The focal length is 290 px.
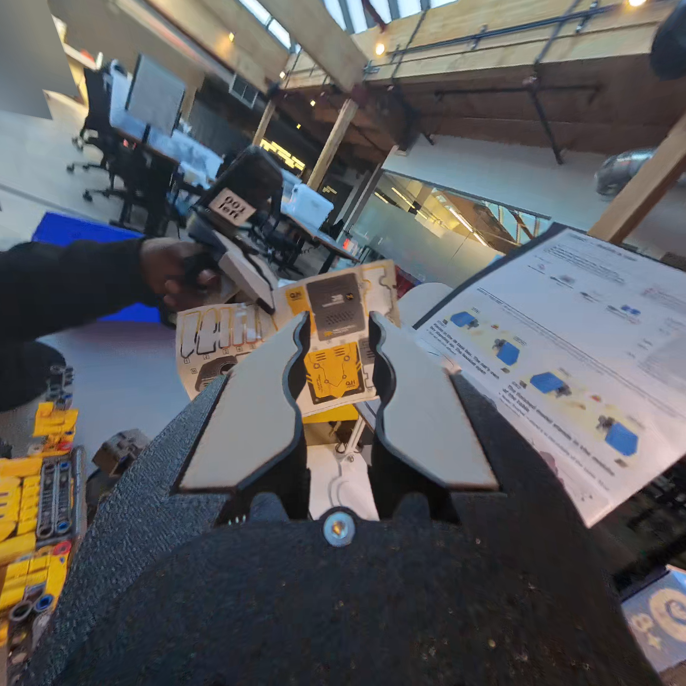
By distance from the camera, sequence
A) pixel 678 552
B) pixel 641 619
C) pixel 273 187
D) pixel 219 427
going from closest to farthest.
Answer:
pixel 219 427
pixel 273 187
pixel 641 619
pixel 678 552

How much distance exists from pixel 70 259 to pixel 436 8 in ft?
19.668

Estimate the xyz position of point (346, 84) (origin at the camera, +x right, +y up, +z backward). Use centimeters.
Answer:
(5.1, 437.8, -486.8)

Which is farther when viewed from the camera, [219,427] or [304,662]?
[219,427]

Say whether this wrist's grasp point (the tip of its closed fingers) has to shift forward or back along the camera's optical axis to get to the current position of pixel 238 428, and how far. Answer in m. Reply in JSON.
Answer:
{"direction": "back", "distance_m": 0.077}

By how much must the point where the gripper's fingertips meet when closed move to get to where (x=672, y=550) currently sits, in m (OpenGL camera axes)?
(1.474, -0.943, -1.133)

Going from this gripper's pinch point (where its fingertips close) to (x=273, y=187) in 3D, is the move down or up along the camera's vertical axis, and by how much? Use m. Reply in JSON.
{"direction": "up", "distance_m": 0.151}

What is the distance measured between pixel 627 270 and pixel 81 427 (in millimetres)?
733

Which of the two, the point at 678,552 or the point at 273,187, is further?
the point at 678,552

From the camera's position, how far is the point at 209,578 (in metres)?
0.045

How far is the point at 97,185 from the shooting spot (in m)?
3.071

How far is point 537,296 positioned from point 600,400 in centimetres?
15.9

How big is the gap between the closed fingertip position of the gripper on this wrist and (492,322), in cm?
32.1

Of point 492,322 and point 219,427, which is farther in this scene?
point 492,322

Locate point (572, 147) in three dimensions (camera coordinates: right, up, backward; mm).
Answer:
(2834, 2411, -3547)

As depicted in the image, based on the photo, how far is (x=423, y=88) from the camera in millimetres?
4551

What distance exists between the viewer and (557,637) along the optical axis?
0.132 feet

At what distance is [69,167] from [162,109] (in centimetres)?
217.4

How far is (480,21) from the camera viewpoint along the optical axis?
333.5cm

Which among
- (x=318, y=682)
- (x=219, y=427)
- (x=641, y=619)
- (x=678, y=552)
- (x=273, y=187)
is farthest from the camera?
(x=678, y=552)

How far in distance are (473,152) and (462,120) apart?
0.662m

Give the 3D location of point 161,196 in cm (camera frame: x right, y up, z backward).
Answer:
(-159.2, 128.5, -252.3)

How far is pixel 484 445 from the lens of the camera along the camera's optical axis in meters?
0.071

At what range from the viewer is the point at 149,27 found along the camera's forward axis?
4.632m

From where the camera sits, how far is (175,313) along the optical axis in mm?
305

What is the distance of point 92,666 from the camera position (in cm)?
3.8

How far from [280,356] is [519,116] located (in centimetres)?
556.2
